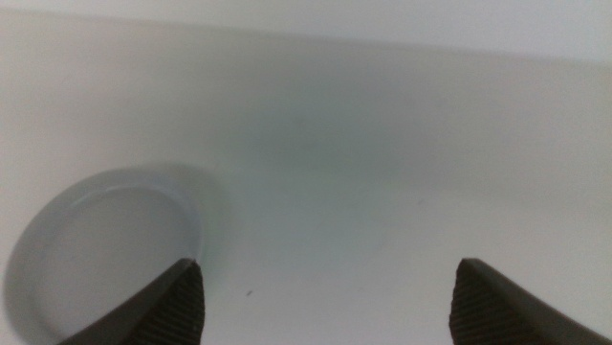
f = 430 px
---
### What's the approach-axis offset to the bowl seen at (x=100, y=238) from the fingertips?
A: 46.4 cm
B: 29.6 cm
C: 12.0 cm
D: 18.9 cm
B

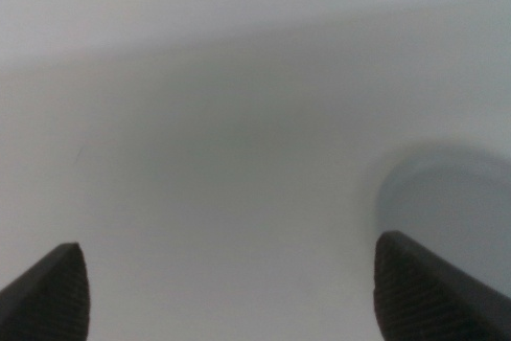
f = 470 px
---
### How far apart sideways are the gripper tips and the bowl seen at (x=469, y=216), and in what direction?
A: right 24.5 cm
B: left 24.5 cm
A

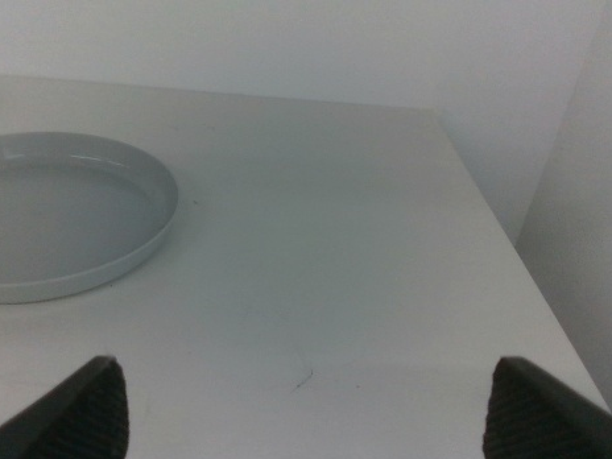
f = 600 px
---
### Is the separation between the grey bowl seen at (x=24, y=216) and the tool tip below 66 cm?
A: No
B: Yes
B

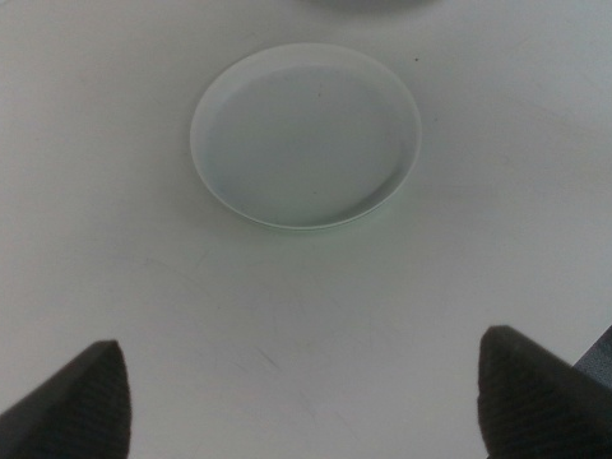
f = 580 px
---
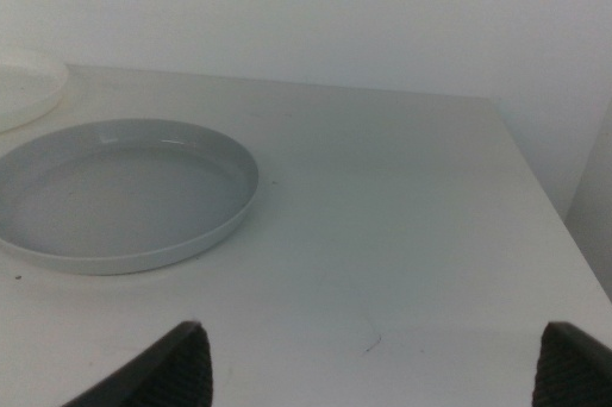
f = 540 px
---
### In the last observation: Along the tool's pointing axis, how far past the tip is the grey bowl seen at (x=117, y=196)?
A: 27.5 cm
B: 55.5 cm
A

